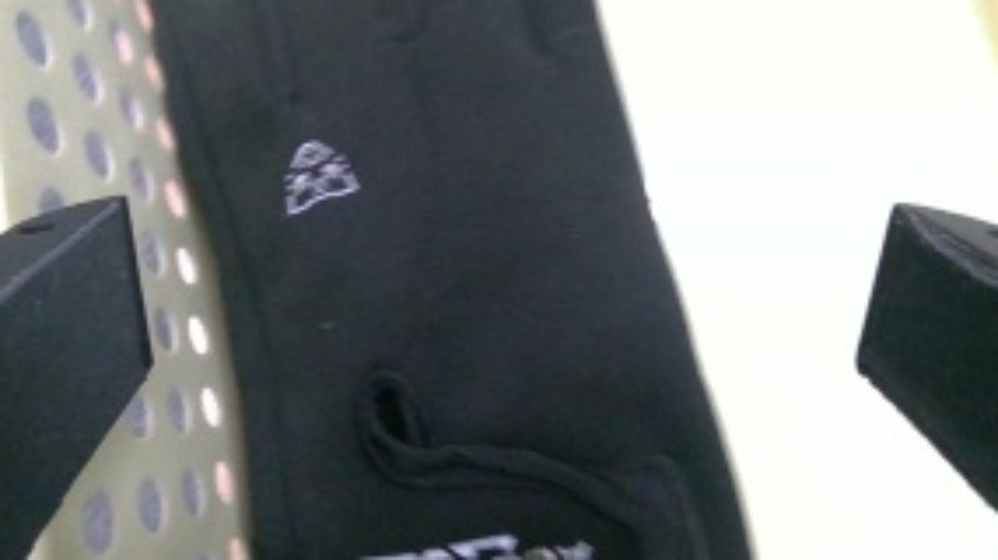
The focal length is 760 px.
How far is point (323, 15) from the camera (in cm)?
15.8
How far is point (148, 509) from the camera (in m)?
0.12
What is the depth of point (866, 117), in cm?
17.6
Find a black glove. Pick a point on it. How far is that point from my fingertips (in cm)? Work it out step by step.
Where the fingertips would meet: at (523, 262), depth: about 11.2 cm
Black glove: at (499, 523), depth: about 13.1 cm
Ahead = object depth - fingertip depth = 13.1 - 11.2 = 1.9 cm
Right of the fingertips: about -0.2 cm
Down from the fingertips: about 4.5 cm
Total distance = sqrt(ahead^2 + right^2 + down^2) = sqrt(1.9^2 + (-0.2)^2 + 4.5^2) = 4.9 cm
